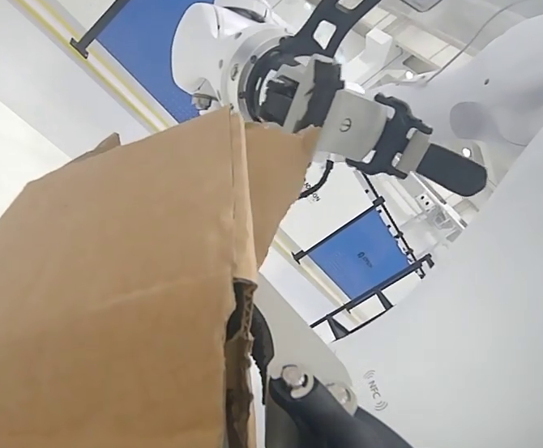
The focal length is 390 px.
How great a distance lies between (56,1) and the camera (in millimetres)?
2547

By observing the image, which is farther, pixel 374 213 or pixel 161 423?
pixel 374 213

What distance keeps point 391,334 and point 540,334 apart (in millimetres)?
128

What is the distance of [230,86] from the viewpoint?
0.31m

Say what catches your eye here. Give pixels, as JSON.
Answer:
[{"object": "carton", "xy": [72, 346]}]

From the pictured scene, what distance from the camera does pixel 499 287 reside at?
308 millimetres

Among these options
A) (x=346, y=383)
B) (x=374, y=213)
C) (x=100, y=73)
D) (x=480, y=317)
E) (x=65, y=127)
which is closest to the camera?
(x=346, y=383)

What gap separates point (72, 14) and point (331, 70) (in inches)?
119.46

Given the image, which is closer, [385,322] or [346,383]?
[346,383]

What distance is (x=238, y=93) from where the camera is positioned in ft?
0.99

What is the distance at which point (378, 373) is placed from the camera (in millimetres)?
351

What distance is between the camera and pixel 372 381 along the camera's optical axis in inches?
13.74

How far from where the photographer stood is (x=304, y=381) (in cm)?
8.6

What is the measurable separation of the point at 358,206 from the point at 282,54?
3919 millimetres

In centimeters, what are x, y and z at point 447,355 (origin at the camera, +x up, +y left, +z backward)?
(-10.9, -14.8, -32.0)

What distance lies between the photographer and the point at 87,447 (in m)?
0.06

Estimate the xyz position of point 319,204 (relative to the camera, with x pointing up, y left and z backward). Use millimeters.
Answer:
(190, -483, -4026)

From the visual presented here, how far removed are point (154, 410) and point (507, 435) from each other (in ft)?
1.03
